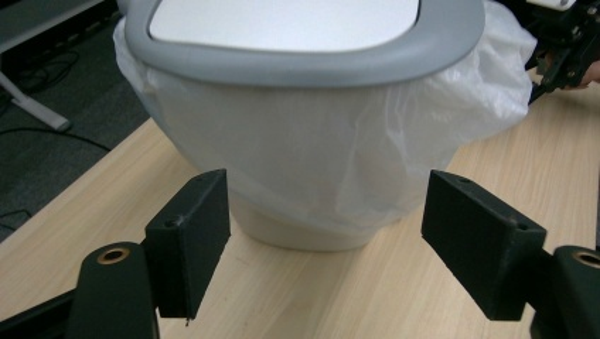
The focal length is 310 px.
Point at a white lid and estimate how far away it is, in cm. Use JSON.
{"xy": [312, 26], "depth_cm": 15.3}
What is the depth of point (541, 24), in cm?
37.4
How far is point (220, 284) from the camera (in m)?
0.328
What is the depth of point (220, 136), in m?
0.177
